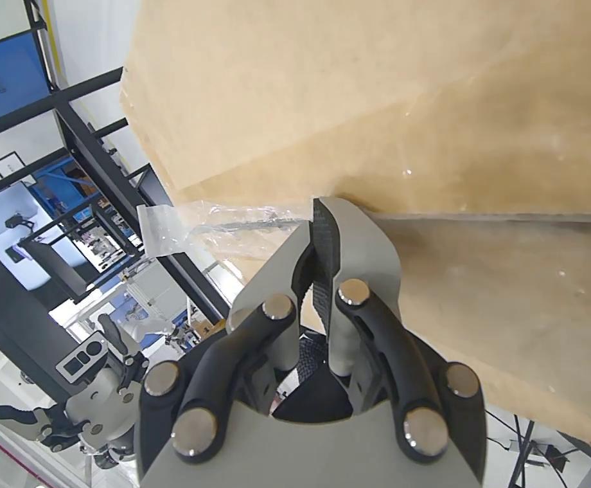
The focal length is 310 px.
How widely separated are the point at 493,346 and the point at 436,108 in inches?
3.62

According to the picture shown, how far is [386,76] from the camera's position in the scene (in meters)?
0.074

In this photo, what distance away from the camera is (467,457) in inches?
2.40

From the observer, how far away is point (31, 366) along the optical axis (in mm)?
611

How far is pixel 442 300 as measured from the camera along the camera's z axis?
0.118 metres

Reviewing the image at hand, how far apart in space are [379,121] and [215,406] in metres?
0.079

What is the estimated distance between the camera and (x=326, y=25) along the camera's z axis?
0.076 meters

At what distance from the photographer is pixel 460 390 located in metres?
0.069

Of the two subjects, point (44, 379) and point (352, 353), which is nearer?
point (352, 353)

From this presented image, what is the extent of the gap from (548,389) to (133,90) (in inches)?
10.98

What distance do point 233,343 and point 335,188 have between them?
68 millimetres

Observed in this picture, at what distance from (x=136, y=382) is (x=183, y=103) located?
12.69 inches

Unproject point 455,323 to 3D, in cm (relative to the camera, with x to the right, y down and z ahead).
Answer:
(6.2, 3.2, 12.0)

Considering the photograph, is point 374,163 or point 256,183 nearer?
point 374,163

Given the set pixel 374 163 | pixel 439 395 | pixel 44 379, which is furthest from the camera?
pixel 44 379

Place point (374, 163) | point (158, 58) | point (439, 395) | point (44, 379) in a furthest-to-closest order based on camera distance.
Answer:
point (44, 379) > point (158, 58) > point (374, 163) > point (439, 395)

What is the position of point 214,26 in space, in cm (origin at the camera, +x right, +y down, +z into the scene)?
(-3.2, -8.1, 11.0)

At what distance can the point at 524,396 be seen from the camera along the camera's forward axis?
120mm

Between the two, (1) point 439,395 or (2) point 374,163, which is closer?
(1) point 439,395

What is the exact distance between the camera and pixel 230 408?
6.8 cm

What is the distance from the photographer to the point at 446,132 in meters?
0.072

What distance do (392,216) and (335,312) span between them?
0.041m

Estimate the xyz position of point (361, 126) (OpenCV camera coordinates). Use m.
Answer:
(0.020, -0.035, 0.091)
